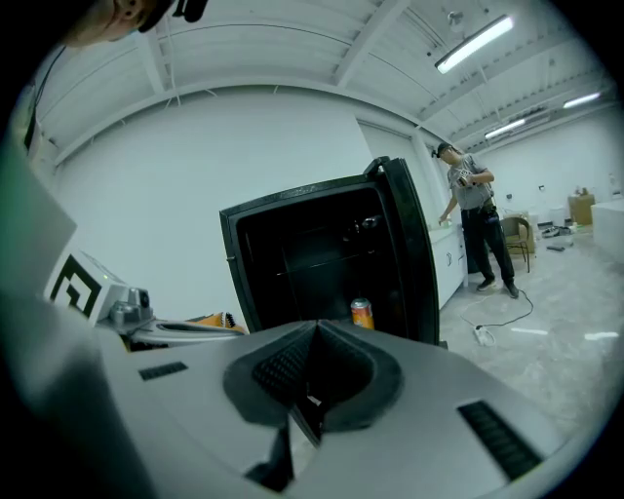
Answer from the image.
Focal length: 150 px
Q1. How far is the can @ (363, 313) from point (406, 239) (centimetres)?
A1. roughly 27.1 cm

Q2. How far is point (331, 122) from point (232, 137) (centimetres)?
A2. roughly 109.9 cm

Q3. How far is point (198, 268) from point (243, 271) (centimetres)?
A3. roughly 87.0 cm

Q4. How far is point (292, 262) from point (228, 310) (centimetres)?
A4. roughly 71.3 cm

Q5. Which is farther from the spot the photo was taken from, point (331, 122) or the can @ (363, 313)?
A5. point (331, 122)

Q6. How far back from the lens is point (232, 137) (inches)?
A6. roughly 39.1 in

